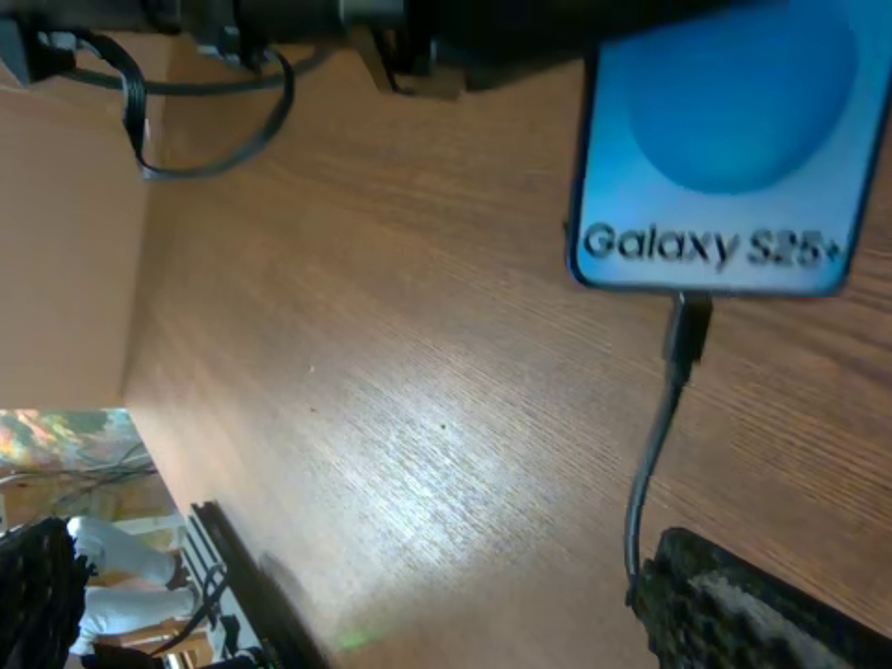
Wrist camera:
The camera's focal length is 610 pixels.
### Based on this wrist cam shot, is the phone left of where the TCP is now?
No.

### Vertically, in the gripper's view, how far is the phone from the jaws' center line?
2.4 inches up.

### After going 6 inches forward, am I still short of the phone?
No.

